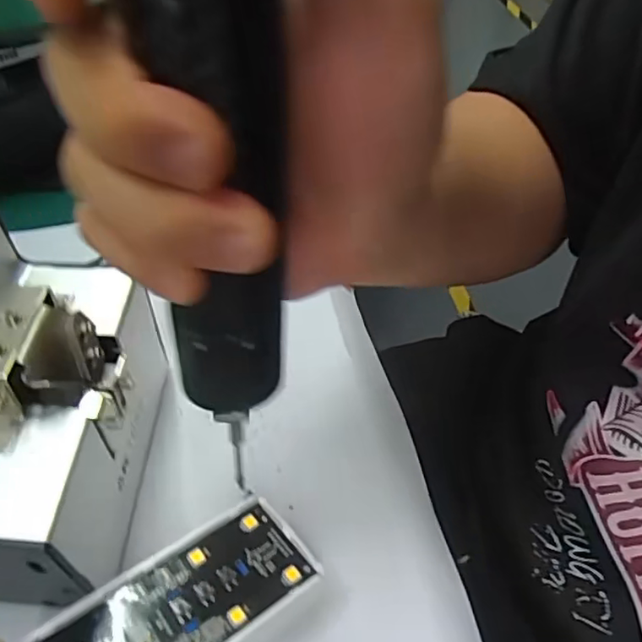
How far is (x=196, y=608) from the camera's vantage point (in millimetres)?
204

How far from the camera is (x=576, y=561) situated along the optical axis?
12.70 inches

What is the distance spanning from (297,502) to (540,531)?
6.17 inches

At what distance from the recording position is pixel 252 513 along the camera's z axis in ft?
0.774

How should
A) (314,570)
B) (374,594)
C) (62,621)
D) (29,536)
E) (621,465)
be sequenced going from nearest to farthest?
1. (29,536)
2. (62,621)
3. (314,570)
4. (374,594)
5. (621,465)

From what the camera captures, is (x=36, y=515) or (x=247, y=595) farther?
(x=247, y=595)

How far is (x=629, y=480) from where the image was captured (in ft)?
0.982

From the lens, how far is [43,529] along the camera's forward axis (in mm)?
173

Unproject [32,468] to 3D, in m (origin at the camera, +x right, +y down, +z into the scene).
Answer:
(-0.100, 0.051, 0.186)

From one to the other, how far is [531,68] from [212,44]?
0.751 ft

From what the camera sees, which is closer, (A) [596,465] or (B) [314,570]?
(B) [314,570]

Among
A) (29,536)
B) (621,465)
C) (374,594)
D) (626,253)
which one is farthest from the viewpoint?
(621,465)

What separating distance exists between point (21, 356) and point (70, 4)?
0.405 ft

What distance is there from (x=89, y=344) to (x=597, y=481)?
26.3cm

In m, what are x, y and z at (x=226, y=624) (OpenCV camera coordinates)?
(-0.034, 0.108, 0.200)

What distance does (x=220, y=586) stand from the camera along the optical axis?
0.212m

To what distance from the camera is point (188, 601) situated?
0.206 meters

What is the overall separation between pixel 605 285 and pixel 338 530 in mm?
171

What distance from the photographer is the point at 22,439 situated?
0.193 m

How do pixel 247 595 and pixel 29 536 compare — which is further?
pixel 247 595

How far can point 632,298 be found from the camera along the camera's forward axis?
0.880ft

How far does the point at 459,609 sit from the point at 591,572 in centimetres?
10.4

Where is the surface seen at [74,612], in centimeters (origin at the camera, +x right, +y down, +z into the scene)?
(-8.8, 10.4, 19.5)
